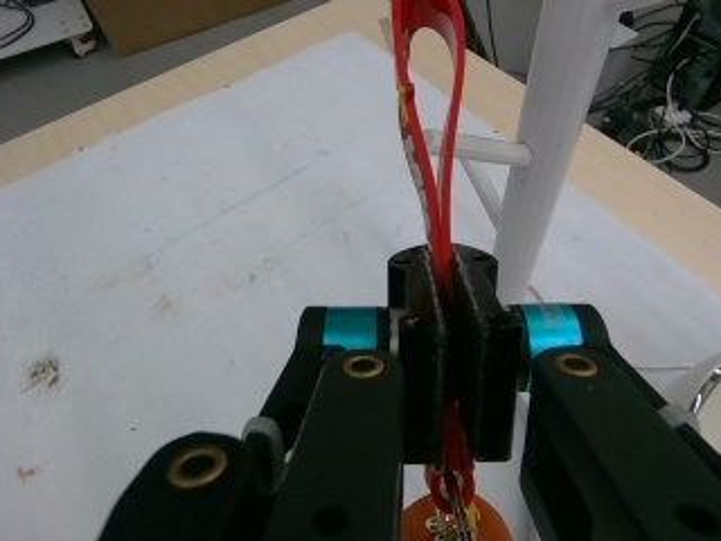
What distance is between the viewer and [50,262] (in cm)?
33.3

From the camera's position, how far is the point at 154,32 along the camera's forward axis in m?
1.63

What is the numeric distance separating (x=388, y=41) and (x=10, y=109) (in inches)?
61.14

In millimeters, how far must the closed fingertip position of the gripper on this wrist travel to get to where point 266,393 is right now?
175

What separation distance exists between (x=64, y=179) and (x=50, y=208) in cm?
3.0

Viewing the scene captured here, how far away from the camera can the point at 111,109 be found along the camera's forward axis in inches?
17.66

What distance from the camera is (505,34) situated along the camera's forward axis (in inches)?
52.30

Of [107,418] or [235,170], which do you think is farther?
[235,170]

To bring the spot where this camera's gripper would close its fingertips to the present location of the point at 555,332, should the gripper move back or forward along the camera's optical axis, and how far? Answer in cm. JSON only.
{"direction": "back", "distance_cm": 3.0}

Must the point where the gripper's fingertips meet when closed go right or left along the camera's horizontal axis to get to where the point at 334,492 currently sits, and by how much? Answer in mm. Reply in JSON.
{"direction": "left", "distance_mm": 18}

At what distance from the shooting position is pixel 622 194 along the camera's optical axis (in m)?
0.32

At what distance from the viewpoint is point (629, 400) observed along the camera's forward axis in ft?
0.20

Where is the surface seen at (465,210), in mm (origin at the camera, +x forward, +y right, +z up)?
(318, 69, 39)

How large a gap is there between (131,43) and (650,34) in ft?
5.24

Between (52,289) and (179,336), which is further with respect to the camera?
(52,289)

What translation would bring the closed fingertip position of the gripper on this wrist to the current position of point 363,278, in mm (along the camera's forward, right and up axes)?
(186, -12, 2)

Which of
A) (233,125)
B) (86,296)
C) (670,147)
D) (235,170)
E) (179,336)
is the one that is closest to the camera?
(179,336)

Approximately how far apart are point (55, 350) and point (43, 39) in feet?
5.53

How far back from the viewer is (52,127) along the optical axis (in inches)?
17.49

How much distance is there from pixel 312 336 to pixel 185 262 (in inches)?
10.05

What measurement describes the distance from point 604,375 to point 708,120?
1454mm

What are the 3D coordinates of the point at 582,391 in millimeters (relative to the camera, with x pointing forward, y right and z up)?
(63, 29, -16)

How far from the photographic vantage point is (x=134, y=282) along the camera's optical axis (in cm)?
31.6

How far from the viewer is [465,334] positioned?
0.279 feet

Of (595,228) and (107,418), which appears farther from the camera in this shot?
(595,228)

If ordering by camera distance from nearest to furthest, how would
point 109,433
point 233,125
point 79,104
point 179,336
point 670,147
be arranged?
point 109,433 → point 179,336 → point 233,125 → point 670,147 → point 79,104

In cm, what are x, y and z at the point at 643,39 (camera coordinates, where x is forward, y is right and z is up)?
(135.3, 81.3, 66.4)
